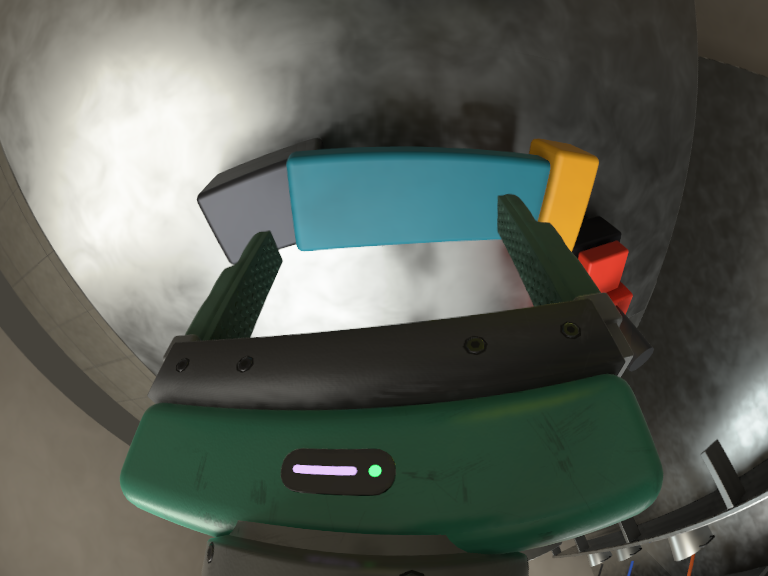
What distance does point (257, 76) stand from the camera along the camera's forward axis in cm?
19.0

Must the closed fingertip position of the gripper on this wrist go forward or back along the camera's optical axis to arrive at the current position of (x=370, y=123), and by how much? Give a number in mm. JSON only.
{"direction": "forward", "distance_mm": 81}

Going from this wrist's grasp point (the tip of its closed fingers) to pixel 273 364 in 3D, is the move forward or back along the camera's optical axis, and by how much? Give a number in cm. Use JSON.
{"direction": "back", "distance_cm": 8.5}

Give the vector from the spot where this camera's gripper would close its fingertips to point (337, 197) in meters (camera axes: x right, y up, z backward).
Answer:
(-0.027, 0.025, -0.032)

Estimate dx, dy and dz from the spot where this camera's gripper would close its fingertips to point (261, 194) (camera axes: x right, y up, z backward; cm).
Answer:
(-8.2, 3.5, -4.8)

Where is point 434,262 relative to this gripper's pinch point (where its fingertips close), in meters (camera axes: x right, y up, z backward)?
(0.053, -0.002, -0.177)

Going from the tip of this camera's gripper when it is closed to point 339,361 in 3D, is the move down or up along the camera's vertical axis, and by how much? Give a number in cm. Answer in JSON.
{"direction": "down", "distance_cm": 4.4}

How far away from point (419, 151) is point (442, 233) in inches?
2.30

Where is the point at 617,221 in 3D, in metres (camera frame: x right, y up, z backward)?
(0.309, 0.088, -0.334)

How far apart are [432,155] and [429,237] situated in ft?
0.184

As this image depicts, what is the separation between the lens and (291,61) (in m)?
0.189

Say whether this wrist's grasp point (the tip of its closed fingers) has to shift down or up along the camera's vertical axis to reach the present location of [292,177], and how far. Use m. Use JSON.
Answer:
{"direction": "up", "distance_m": 0.034}

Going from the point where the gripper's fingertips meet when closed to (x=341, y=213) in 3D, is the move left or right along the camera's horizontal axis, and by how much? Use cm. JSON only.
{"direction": "left", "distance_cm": 2.5}

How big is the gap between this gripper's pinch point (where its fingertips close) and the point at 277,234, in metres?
0.103

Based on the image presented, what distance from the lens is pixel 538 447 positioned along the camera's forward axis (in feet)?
0.133

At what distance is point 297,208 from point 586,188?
20.5cm

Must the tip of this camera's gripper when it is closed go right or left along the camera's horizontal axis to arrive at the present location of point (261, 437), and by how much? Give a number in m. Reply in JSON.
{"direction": "left", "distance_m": 0.022}

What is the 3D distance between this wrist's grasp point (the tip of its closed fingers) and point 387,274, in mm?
177

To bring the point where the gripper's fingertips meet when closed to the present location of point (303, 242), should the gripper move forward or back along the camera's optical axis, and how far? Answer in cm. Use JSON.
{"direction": "forward", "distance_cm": 4.6}

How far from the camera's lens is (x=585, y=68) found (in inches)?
8.33
